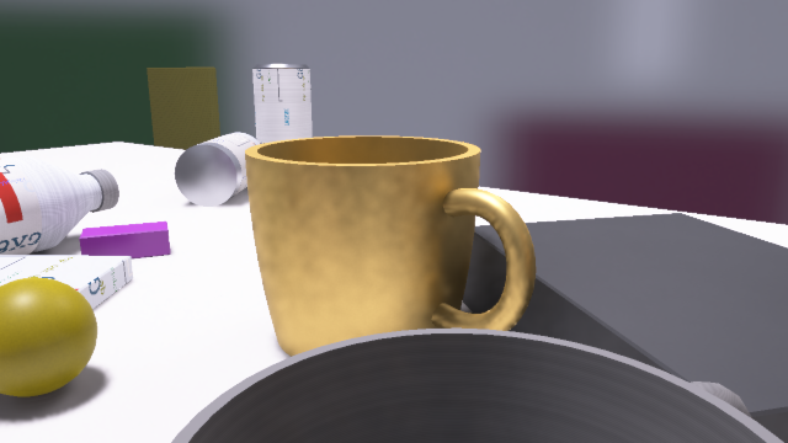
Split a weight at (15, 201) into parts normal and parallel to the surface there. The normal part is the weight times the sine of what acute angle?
Roughly 19 degrees.

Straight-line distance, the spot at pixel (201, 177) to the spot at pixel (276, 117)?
Roughly 18.8 cm.

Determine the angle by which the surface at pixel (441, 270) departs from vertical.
Roughly 6 degrees.

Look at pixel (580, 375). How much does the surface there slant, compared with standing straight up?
Roughly 6 degrees.

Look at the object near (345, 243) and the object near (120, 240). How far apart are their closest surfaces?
Roughly 12.9 cm.

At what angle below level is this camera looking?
Roughly 14 degrees.

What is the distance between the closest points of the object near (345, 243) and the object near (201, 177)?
Roughly 23.6 cm.

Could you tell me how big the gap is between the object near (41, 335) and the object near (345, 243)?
Roughly 6.4 cm.

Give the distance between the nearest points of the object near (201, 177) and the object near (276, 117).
Roughly 3.6 cm.

